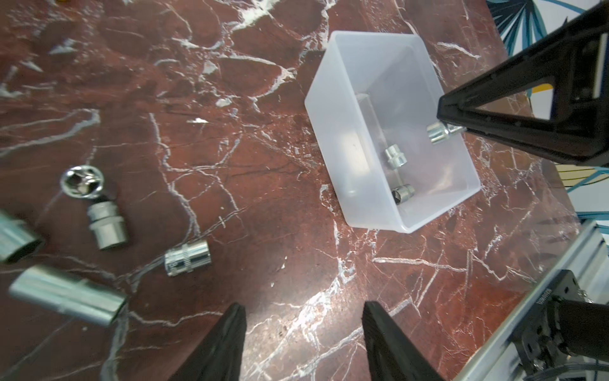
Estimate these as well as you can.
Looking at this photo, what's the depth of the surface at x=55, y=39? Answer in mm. 147 millimetres
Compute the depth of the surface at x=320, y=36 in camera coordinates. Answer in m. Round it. 0.25 metres
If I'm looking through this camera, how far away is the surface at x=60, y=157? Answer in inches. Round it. 5 inches
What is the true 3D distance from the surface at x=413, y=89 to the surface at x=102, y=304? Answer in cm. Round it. 29 centimetres
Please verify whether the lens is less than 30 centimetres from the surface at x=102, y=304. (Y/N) Y
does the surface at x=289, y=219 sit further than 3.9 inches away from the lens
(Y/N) Y
